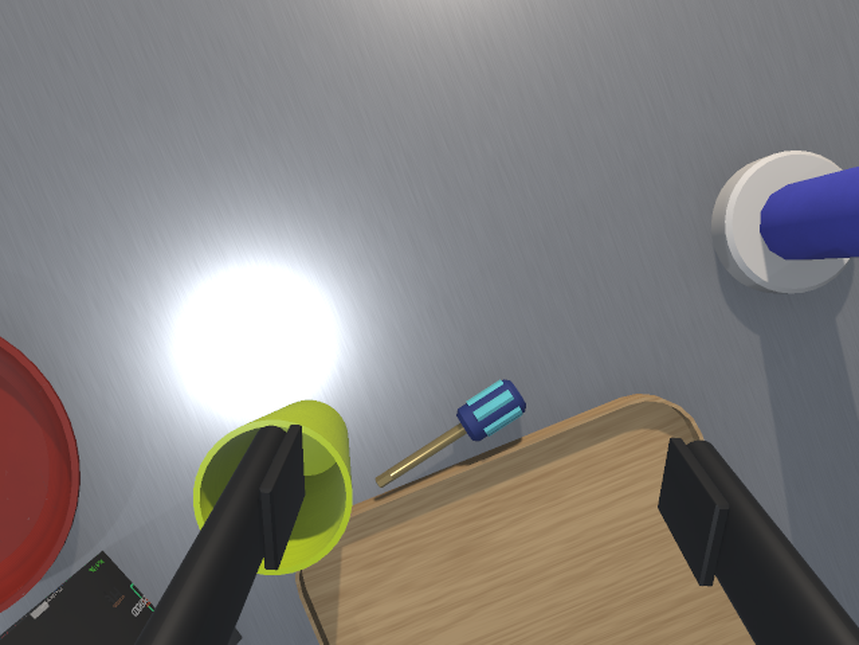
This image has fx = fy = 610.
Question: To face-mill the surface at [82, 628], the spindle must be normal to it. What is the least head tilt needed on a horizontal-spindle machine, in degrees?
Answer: about 0°

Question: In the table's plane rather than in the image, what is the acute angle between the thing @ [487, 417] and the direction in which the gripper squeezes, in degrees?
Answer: about 34°

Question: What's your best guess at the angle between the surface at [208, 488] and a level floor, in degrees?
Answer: about 84°

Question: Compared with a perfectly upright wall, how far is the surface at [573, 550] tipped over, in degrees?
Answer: about 90°

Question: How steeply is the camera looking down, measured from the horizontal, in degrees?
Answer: about 86°

